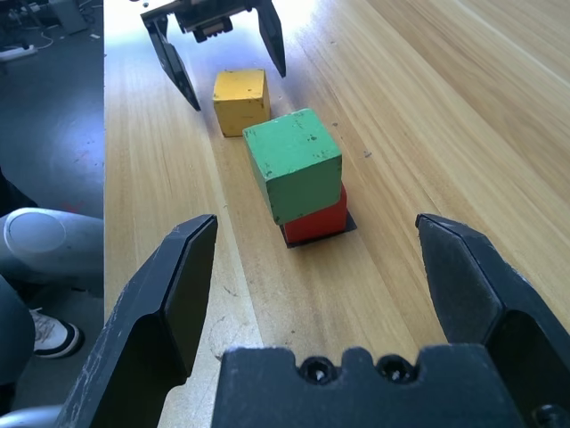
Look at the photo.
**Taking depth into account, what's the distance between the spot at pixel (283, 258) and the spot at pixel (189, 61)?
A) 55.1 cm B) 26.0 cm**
B

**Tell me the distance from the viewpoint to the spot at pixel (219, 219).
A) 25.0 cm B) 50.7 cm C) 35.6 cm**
A

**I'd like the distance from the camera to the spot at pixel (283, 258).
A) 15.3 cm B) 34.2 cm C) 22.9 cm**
C

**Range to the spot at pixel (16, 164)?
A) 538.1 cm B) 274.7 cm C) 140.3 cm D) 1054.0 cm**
C

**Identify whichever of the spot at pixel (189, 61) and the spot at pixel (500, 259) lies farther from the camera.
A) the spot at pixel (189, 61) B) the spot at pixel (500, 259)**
A

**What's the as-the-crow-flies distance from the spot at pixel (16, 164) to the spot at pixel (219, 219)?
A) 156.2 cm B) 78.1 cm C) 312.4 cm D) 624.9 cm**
A

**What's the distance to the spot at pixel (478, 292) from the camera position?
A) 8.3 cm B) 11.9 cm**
A

